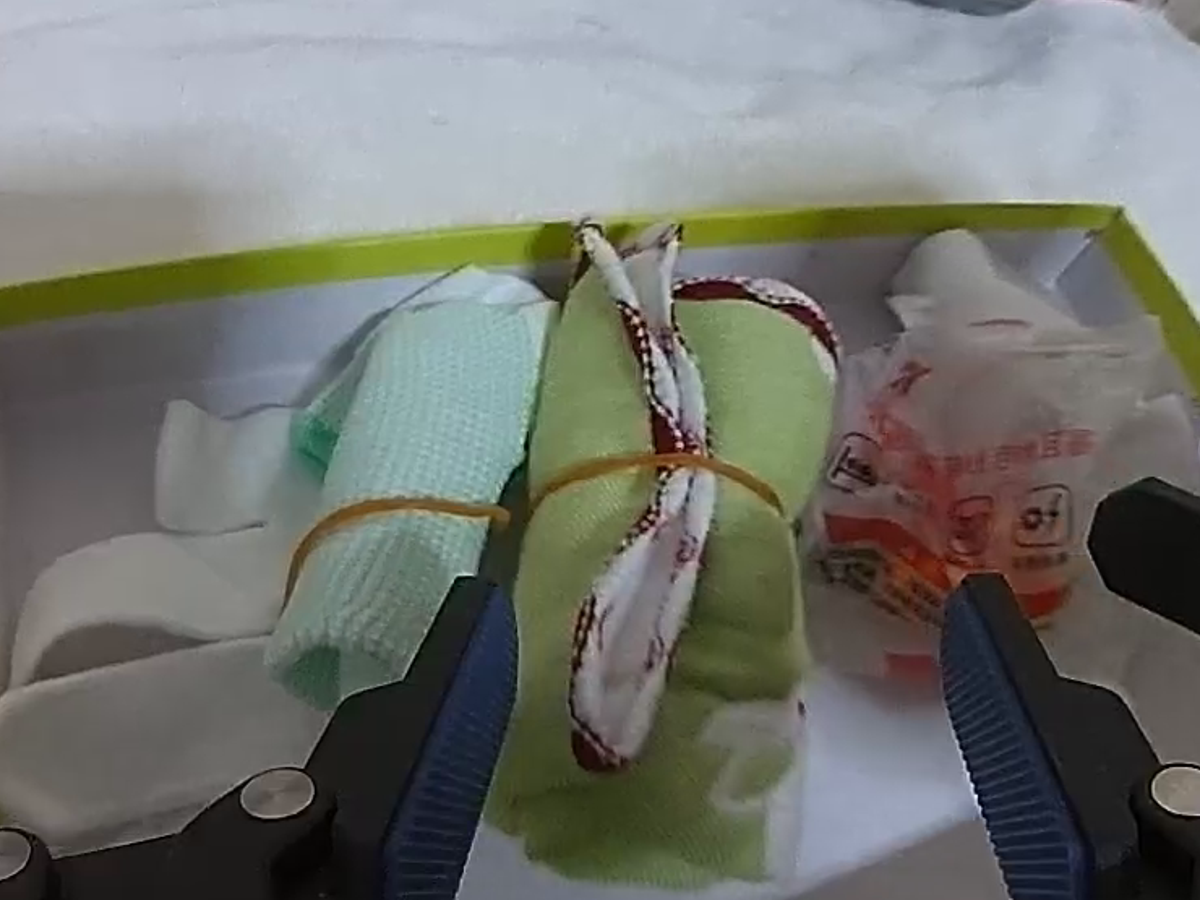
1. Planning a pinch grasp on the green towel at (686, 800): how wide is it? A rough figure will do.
4 centimetres.
